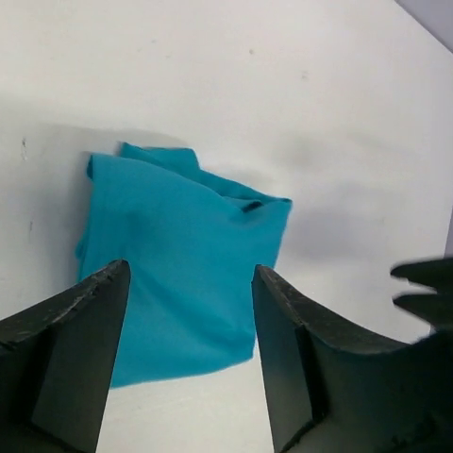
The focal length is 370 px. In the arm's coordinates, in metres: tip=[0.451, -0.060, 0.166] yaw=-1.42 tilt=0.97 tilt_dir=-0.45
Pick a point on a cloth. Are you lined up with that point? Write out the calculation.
Cloth: pixel (192, 230)
Spot straight below the gripper: (65, 228)
Error right in the picture ≈ 0.084 m
Error up in the picture ≈ -0.004 m
Picture right, in the arm's axes = (cos(yaw), sin(yaw)) = (cos(-1.42), sin(-1.42)) = (0.150, -0.989)
Picture up, in the arm's axes = (-sin(yaw), cos(yaw)) = (0.989, 0.150)
Move = error right * picture right + error up * picture up = 0.084 * (0.150, -0.989) + (-0.004) * (0.989, 0.150) = (0.009, -0.084) m
Goal = tip + move = (0.451, -0.060) + (0.009, -0.084) = (0.460, -0.144) m
Distance to move = sqrt(0.009^2 + (-0.084)^2) = 0.084 m
Lined up (within 0.02 m)? 0.084 >= 0.02, so no
